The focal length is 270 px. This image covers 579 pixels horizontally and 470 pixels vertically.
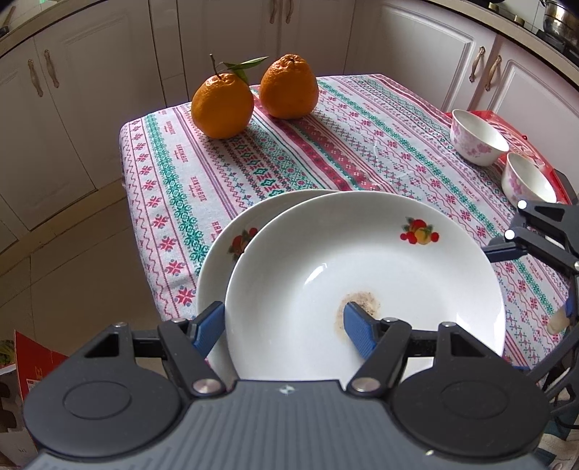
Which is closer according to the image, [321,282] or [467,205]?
[321,282]

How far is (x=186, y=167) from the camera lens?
0.280 meters

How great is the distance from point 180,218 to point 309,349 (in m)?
0.167

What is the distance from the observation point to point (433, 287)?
16.9 cm

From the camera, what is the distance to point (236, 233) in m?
0.185

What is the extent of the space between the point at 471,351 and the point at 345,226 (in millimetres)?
130

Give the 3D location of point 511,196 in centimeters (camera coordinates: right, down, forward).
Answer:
(32.4, -6.7, 28.2)

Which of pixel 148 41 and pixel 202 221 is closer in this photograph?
pixel 202 221

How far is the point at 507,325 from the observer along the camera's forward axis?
0.193 meters

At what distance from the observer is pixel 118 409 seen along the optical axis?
1.73 inches

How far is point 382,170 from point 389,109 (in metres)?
0.190

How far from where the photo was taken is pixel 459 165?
330 millimetres

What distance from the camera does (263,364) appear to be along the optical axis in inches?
5.42

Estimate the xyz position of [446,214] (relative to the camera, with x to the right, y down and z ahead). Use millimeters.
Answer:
(184, -33, 270)

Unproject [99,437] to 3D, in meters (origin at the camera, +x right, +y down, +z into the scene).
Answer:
(-0.039, 0.040, 0.034)

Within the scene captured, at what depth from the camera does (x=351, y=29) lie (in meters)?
0.905

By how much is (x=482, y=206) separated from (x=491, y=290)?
8.26 inches

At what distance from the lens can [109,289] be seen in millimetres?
771

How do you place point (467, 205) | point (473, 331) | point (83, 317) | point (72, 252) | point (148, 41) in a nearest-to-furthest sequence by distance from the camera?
point (473, 331) → point (467, 205) → point (148, 41) → point (83, 317) → point (72, 252)

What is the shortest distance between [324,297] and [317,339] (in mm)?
29

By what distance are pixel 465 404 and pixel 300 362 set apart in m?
0.112

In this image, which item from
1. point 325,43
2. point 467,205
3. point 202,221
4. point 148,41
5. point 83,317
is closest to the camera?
point 202,221
